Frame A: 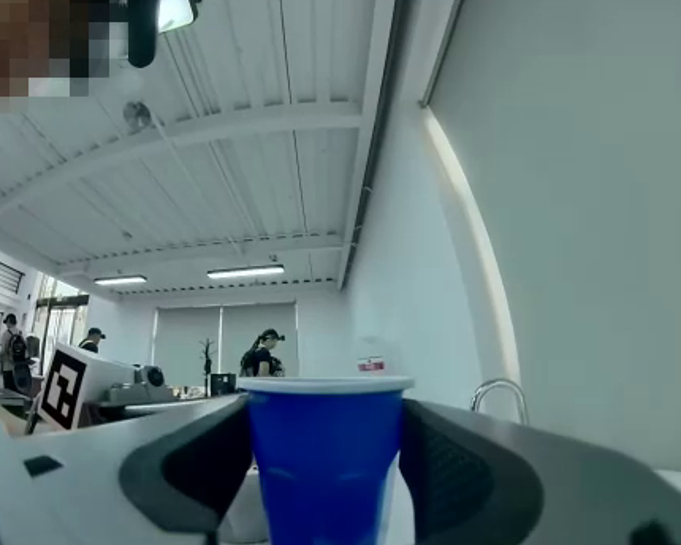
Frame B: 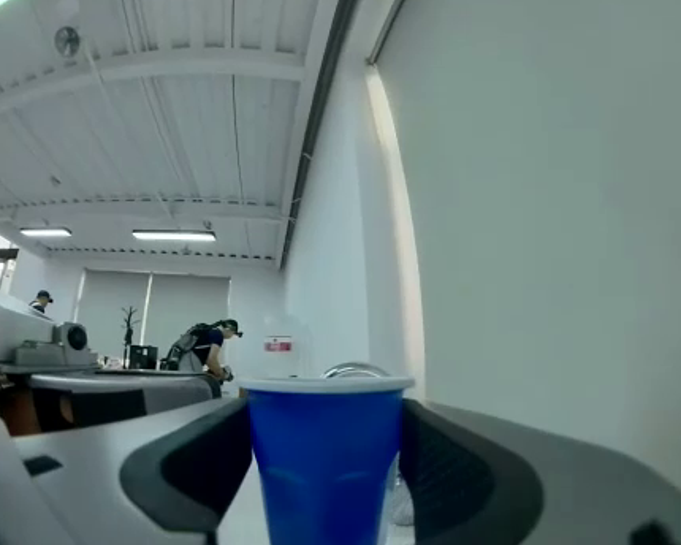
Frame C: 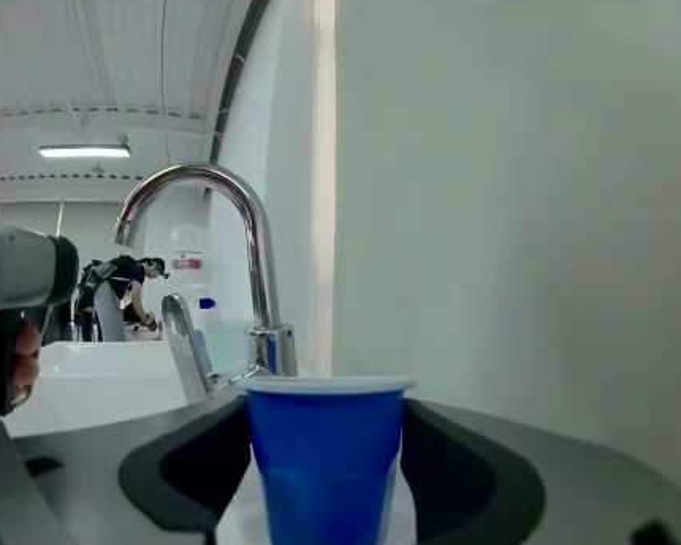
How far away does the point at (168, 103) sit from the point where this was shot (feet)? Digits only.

6.1

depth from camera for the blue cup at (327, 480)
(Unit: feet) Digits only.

0.2

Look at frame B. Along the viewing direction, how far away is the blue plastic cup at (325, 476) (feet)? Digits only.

0.2

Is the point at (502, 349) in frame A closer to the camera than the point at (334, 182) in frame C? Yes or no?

No.

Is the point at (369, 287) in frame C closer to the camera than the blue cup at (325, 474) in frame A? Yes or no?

No.

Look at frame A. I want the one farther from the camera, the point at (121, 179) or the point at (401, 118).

point at (121, 179)

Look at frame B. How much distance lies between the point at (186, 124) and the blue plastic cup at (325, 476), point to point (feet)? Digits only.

8.2

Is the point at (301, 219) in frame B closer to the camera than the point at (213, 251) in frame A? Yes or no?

Yes.

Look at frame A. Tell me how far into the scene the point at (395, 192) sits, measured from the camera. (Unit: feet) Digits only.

5.3

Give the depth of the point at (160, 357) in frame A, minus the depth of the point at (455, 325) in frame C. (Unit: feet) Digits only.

11.8

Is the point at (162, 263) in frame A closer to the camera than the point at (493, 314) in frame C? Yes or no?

No.

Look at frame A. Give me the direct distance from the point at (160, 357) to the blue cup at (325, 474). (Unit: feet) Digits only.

18.1

